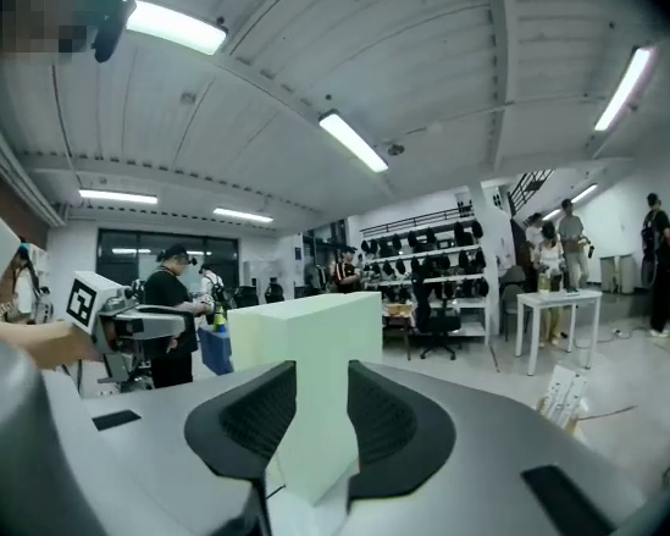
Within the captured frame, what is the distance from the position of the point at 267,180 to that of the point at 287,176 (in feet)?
1.11

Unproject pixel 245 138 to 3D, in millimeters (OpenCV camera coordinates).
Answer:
(-1046, -1557, 1813)

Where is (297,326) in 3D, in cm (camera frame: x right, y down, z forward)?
(-3.8, 5.9, 18.0)

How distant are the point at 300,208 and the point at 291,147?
206.4cm

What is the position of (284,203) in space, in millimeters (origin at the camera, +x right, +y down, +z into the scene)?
(-1070, -1401, 3786)

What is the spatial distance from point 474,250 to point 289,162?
2.98 m

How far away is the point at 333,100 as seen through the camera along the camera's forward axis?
58.41 inches

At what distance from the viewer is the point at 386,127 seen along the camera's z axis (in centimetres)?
190.4

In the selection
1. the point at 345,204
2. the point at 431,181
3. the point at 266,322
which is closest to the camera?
the point at 266,322

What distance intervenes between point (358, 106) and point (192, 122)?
1.77 m

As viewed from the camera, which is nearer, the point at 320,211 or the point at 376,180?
the point at 376,180

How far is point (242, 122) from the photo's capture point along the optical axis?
61.49 inches

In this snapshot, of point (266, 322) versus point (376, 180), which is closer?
point (266, 322)

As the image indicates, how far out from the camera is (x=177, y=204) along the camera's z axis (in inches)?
115.06

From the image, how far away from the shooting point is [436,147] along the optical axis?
2.25m

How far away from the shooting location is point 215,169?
2.23m

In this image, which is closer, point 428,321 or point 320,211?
point 428,321

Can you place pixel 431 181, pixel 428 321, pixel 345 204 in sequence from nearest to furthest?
pixel 428 321
pixel 431 181
pixel 345 204

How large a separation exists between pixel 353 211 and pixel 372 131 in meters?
2.31

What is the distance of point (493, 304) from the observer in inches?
94.59

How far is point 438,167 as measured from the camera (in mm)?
2806

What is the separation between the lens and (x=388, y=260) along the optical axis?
3084 millimetres

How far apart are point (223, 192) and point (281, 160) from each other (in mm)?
1183
